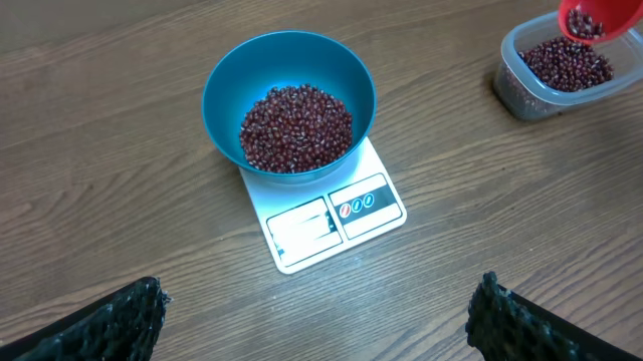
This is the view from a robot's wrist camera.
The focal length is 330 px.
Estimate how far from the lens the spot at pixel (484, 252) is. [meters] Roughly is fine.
0.36 m
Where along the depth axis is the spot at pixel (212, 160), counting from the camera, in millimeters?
400 mm
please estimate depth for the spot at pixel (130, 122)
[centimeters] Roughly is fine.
42 cm
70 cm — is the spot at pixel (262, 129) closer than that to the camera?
Yes
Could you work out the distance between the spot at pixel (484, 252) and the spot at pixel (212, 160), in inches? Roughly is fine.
13 in
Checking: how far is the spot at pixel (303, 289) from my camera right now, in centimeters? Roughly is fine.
34 cm
